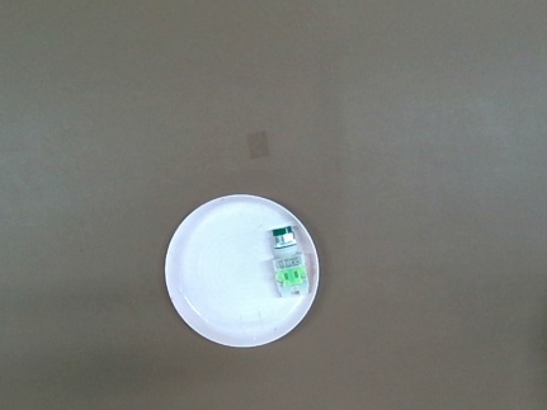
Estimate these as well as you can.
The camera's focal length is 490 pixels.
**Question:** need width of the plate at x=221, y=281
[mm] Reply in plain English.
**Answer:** The plate at x=221, y=281 has a width of 184 mm.

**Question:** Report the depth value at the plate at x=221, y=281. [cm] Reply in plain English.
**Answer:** The plate at x=221, y=281 has a depth from the camera of 60.6 cm.

